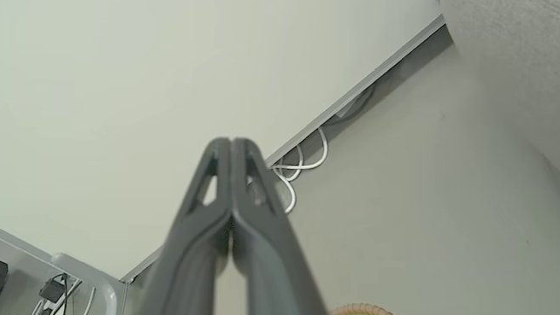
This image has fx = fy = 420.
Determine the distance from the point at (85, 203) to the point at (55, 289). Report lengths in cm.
71.2
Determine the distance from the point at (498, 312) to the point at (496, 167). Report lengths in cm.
20.2
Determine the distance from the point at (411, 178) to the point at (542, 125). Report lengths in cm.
36.8
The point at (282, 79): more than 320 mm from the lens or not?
Yes
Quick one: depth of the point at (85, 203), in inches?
33.7
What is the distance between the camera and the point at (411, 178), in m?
0.711
